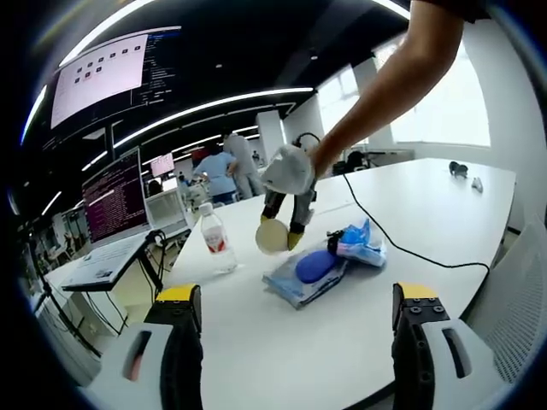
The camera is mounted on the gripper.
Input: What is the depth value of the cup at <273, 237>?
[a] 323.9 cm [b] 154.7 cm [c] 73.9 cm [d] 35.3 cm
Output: d
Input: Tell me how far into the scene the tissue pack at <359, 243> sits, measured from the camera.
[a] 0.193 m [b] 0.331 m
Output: b
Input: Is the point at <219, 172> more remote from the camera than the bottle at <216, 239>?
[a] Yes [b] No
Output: a
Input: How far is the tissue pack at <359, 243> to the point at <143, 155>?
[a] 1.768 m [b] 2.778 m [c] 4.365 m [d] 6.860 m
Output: d
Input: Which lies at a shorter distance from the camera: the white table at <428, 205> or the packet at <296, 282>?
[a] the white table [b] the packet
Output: b
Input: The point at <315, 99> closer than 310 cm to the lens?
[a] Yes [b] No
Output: b
